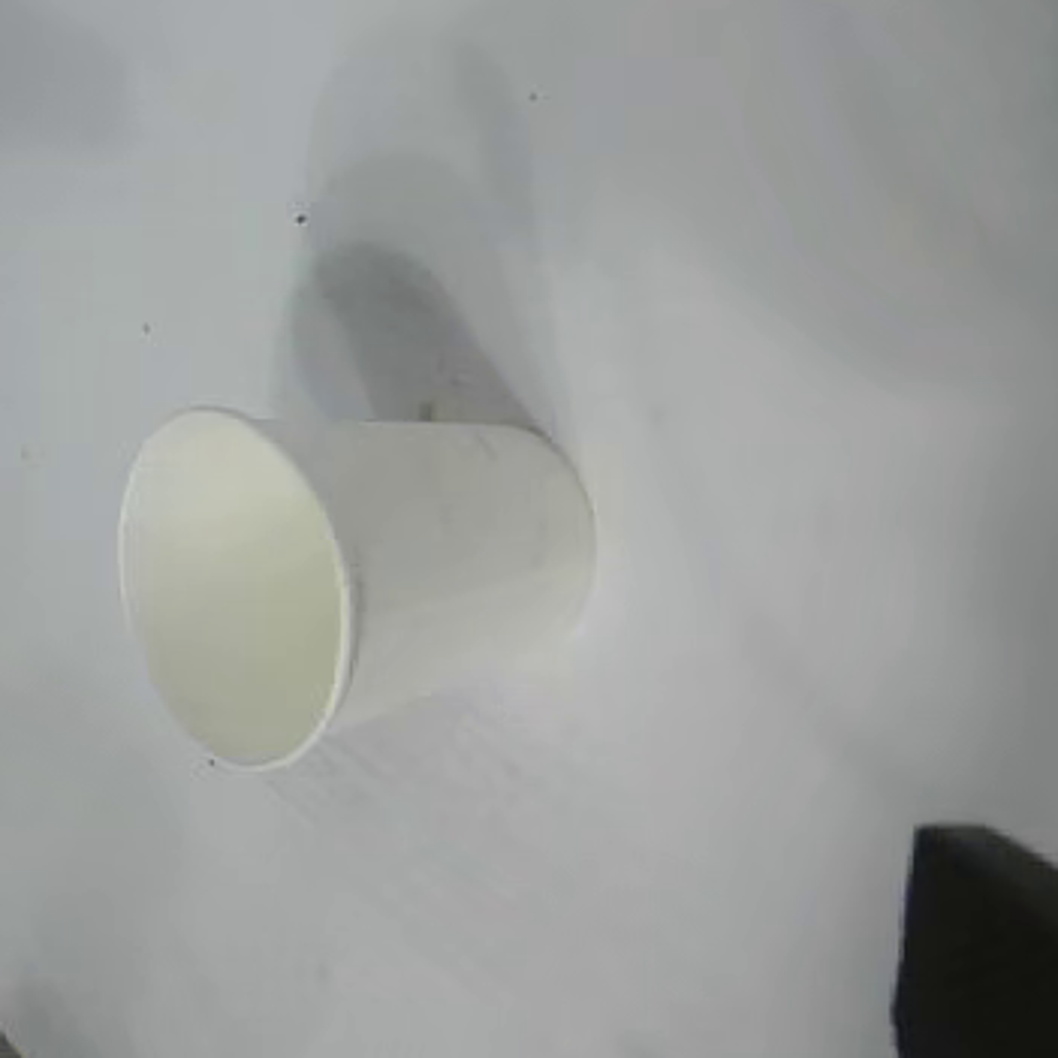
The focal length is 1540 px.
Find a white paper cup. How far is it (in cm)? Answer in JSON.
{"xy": [357, 610], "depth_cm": 26.6}
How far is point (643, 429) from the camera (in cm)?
31.2
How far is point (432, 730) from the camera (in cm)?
37.1
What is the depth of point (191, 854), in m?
0.46
